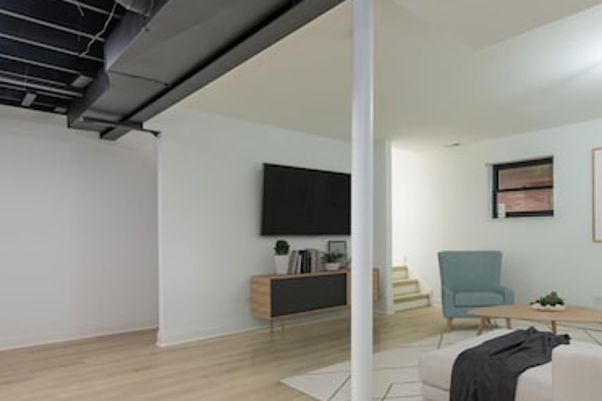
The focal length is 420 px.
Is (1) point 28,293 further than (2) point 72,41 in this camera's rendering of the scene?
Yes

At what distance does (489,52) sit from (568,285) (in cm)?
335

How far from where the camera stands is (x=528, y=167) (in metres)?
5.22

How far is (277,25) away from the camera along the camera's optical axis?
7.66ft

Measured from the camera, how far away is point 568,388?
1519 mm

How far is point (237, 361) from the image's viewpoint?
12.6ft

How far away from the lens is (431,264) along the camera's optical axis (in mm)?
6386

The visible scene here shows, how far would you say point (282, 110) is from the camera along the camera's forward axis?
15.5 ft

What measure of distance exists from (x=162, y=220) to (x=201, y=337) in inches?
52.4

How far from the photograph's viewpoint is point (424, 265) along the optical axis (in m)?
6.49

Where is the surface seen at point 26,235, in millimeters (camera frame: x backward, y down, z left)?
(-4888, 398, 2783)

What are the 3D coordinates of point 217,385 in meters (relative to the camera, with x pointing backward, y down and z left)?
(-3.25, 1.43, 0.61)

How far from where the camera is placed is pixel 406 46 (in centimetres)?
293

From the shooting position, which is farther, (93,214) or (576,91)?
(93,214)

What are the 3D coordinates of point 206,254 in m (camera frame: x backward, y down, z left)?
(-4.91, 0.63, 1.01)

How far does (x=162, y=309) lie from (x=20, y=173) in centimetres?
203

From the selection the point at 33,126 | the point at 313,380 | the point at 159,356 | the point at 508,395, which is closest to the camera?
the point at 508,395

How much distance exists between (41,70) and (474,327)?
4.99 meters

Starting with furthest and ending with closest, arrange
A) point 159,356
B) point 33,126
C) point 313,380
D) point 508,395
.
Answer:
1. point 33,126
2. point 159,356
3. point 313,380
4. point 508,395

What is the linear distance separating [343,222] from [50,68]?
3.50 meters

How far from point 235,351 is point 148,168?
2.62 meters

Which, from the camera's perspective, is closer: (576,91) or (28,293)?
(576,91)

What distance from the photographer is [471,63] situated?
313 centimetres
